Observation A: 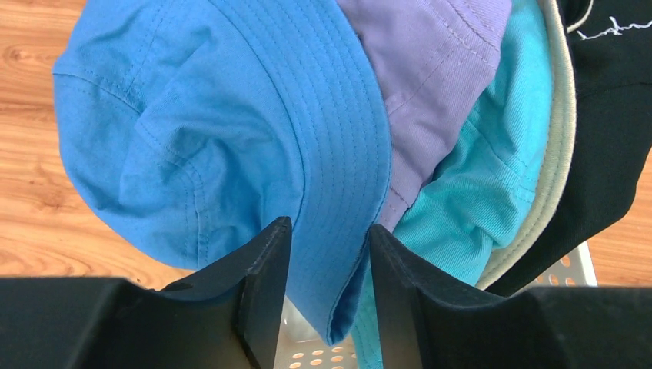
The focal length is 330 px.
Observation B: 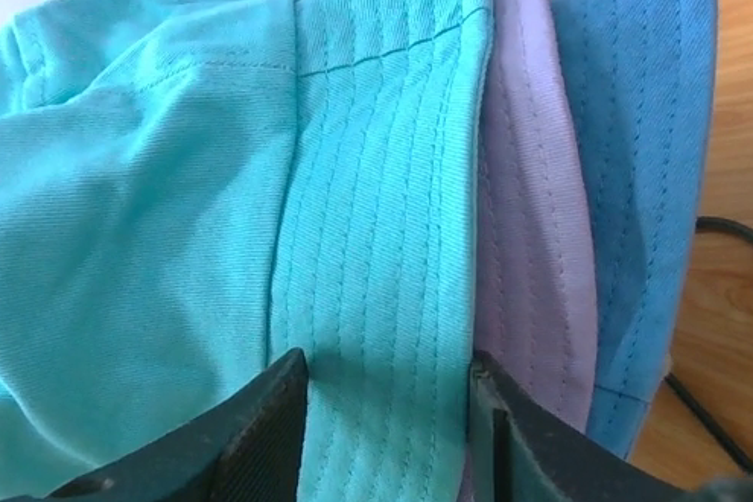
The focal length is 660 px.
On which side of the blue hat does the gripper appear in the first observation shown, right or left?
right
